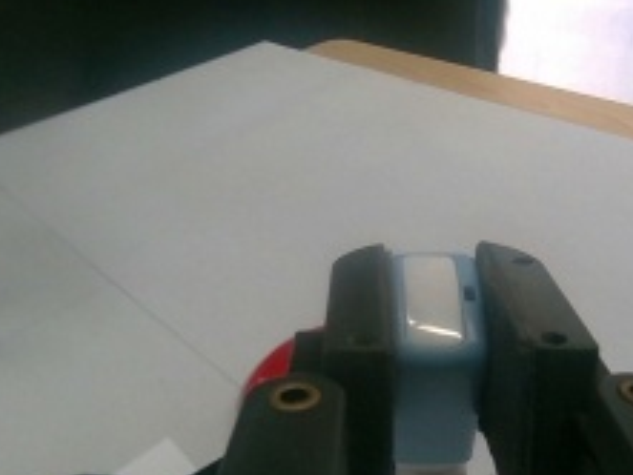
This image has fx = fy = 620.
- estimated 3D distance, the spot at pixel (193, 359) to the spot at pixel (508, 261) (inches): 8.1
- small pale-blue block in frame: yes
